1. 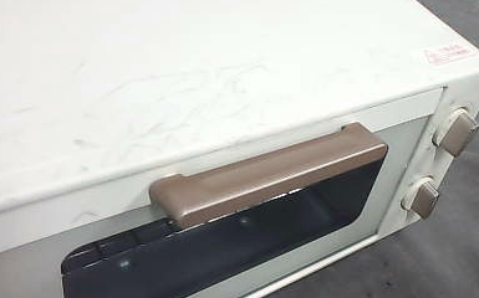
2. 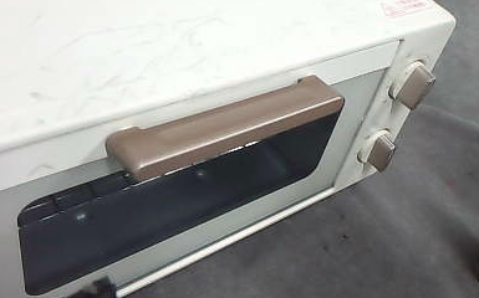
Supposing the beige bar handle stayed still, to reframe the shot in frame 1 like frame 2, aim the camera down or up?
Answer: down
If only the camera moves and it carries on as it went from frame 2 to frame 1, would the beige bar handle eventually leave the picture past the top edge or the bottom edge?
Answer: the bottom edge
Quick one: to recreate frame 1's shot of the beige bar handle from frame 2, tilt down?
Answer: no
